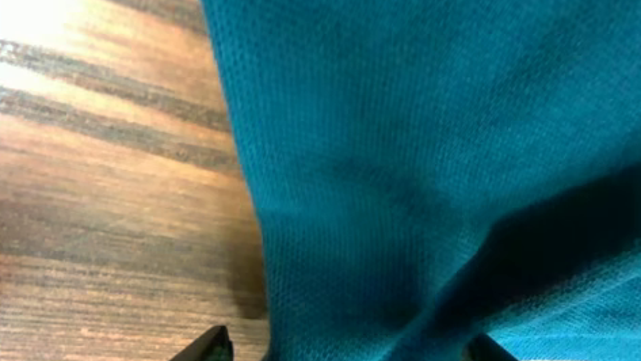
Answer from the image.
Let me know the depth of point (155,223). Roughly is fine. 9 centimeters
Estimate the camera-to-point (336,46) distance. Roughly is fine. 6 centimeters
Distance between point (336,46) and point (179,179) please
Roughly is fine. 4 centimeters
